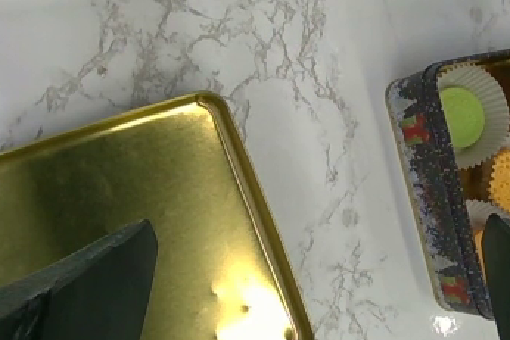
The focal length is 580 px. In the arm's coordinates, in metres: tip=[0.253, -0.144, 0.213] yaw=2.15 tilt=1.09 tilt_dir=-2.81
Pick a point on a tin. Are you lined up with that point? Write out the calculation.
Tin: at (429, 192)
Spot straight below the gripper: (170, 243)
Offset right in the picture ~ 0.165 m
Offset up in the picture ~ 0.034 m
Picture right, in the arm's axes = (cos(yaw), sin(yaw)) = (cos(2.15), sin(2.15)) = (-0.547, 0.837)
Picture up, in the arm's axes = (-sin(yaw), cos(yaw)) = (-0.837, -0.547)
Move = offset right * picture right + offset up * picture up = 0.165 * (-0.547, 0.837) + 0.034 * (-0.837, -0.547) = (-0.119, 0.120) m
New position = tip + move = (0.253, -0.144) + (-0.119, 0.120) = (0.134, -0.024) m
Length of the move = sqrt((-0.119)**2 + 0.120**2) = 0.169 m
Lined up (within 0.02 m)? 0.169 >= 0.02, so no
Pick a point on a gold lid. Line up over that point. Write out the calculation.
Gold lid: at (108, 196)
Spot straight below the gripper: (170, 243)
Offset right in the picture ~ -0.036 m
Offset up in the picture ~ 0.026 m
Picture right, in the arm's axes = (cos(yaw), sin(yaw)) = (cos(2.15), sin(2.15)) = (-0.547, 0.837)
Picture up, in the arm's axes = (-sin(yaw), cos(yaw)) = (-0.837, -0.547)
Move = offset right * picture right + offset up * picture up = -0.036 * (-0.547, 0.837) + 0.026 * (-0.837, -0.547) = (-0.002, -0.044) m
New position = tip + move = (0.253, -0.144) + (-0.002, -0.044) = (0.251, -0.188) m
Length of the move = sqrt((-0.002)**2 + (-0.044)**2) = 0.044 m
Lined up already (within 0.02 m)? 0.044 >= 0.02, so no
